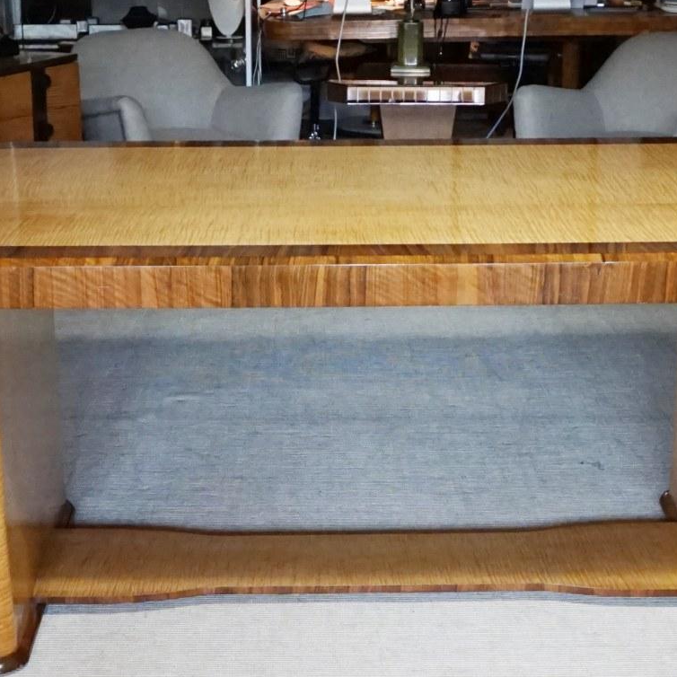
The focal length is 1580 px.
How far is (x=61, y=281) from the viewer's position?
88.3 inches

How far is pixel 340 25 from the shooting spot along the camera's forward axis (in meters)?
5.42

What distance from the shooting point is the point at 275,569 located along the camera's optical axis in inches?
111

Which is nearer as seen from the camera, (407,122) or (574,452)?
(574,452)

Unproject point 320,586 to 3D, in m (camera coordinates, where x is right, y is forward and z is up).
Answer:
(-0.03, 2.75, -0.43)

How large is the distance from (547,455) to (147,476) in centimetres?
88

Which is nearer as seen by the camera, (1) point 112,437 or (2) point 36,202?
(2) point 36,202

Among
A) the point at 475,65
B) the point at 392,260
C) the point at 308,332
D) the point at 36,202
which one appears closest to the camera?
the point at 392,260

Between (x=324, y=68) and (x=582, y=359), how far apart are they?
8.59 ft

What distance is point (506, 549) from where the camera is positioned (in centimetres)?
290

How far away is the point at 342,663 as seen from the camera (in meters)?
2.64

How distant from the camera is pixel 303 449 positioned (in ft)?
11.7

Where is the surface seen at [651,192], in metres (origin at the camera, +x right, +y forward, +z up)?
(0.53, 2.69, 0.25)

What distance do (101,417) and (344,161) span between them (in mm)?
1078

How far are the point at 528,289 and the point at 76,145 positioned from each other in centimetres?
131

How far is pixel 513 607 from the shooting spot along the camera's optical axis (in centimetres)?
283

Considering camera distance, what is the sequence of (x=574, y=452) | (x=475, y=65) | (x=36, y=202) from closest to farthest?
(x=36, y=202) → (x=574, y=452) → (x=475, y=65)

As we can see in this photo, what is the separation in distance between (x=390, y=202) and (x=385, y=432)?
44.6 inches

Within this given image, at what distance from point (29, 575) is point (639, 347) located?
205cm

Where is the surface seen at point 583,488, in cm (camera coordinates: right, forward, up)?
(52, 331, -32)

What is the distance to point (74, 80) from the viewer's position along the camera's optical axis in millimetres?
5006

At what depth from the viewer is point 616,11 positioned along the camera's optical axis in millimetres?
5882

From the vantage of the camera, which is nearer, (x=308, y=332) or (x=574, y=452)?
(x=574, y=452)
